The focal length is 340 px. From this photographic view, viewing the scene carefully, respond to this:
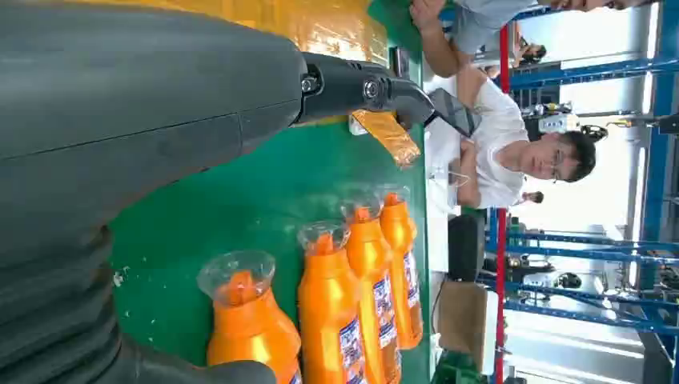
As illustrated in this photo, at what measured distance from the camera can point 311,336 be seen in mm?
395

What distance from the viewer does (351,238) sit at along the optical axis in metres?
0.482

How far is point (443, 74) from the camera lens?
95.6cm

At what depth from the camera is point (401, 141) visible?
19.82 inches

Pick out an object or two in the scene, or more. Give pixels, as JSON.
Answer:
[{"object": "bottle caps", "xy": [236, 272]}]

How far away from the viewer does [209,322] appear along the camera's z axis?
0.989 ft
